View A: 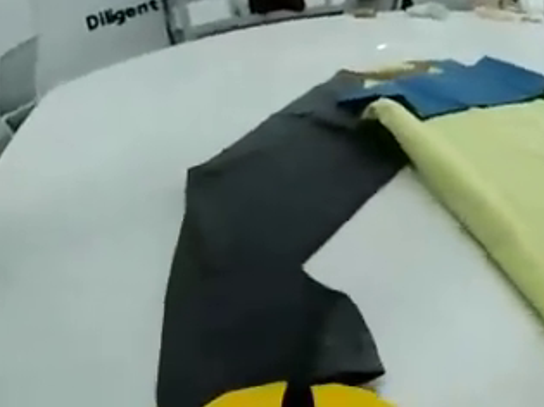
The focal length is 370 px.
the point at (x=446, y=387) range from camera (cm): 11.2
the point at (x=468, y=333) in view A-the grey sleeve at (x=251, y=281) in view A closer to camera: point at (x=468, y=333) in view A
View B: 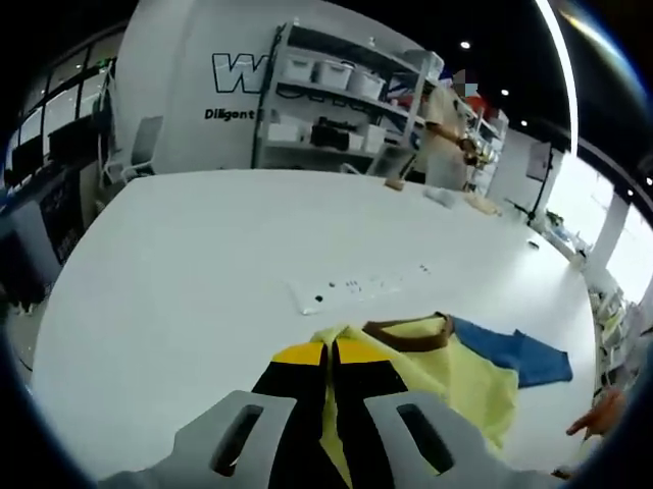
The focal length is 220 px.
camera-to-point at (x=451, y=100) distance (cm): 114.8
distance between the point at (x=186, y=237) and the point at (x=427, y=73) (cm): 281.1
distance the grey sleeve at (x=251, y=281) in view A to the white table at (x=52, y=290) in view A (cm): 12.5
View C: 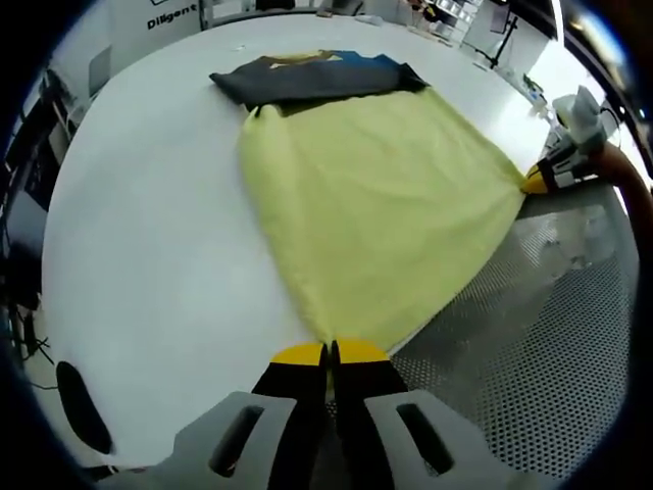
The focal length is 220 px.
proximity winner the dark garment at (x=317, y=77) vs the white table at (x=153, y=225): white table
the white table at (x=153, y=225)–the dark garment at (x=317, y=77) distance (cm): 26.8
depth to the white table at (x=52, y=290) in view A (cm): 18.7
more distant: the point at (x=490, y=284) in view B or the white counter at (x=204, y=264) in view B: point at (x=490, y=284) in view B
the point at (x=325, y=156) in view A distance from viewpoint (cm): 26.5
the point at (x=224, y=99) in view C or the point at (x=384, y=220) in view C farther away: point at (x=224, y=99) in view C
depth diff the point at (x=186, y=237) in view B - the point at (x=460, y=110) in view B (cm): -85.3
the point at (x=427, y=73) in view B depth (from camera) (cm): 174.8
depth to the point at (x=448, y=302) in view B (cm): 31.8
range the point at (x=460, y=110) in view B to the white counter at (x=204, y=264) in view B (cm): 178.4
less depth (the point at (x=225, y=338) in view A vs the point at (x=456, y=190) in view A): point at (x=225, y=338) in view A
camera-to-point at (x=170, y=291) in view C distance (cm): 11.9
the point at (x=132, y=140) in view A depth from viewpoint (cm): 36.3
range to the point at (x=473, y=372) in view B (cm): 19.7
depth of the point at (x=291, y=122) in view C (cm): 19.3
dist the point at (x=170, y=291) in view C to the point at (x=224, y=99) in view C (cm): 23.3
